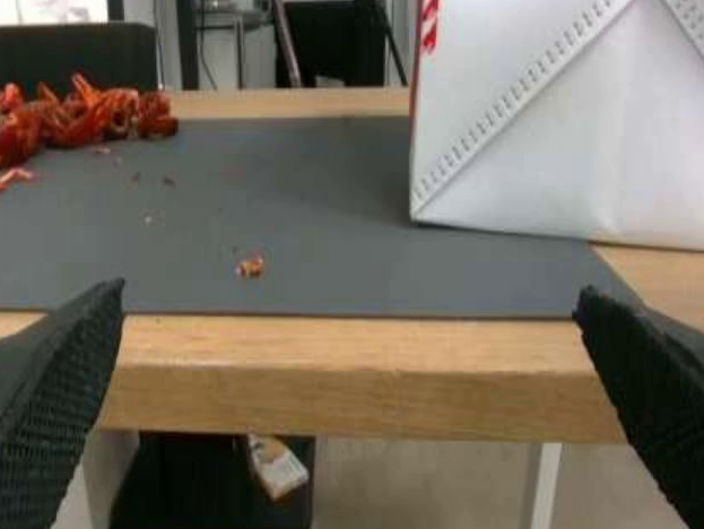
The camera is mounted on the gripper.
The distance from the camera to pixel [294, 505] minus the distance to pixel [89, 414] comes out to 109.8 cm.
Looking through the camera, pixel [503, 15] is about 26.6 cm away.
The camera is separated from pixel [659, 3] by 25.7 cm.
Checking pixel [426, 500] against pixel [29, 312], the farther from the camera turns out to be pixel [426, 500].
